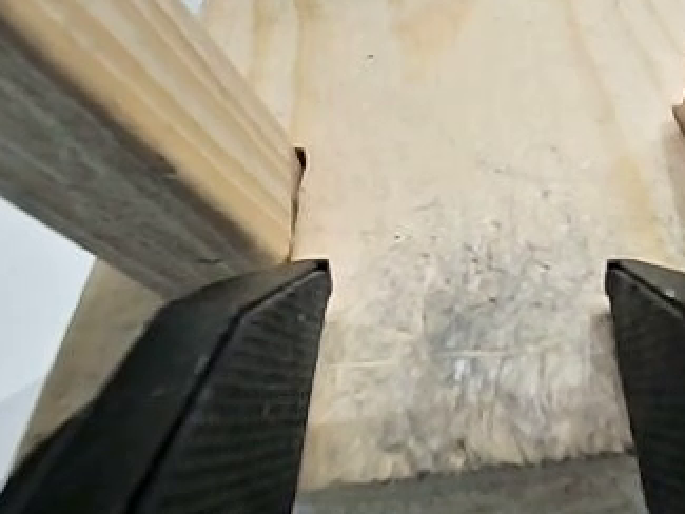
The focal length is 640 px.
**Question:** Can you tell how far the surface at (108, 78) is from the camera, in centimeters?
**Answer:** Close to 7.5 centimeters.

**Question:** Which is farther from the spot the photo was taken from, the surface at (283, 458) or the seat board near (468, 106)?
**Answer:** The seat board near (468, 106) lies farther out.

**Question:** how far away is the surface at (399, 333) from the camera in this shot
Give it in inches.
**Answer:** Looks like 4.0 inches.

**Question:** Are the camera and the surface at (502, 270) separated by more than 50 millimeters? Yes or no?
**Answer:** Yes.

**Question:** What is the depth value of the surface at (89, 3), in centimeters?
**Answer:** I'd estimate 7.5 centimeters.

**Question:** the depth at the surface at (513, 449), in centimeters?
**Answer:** The depth is 8.6 centimeters.

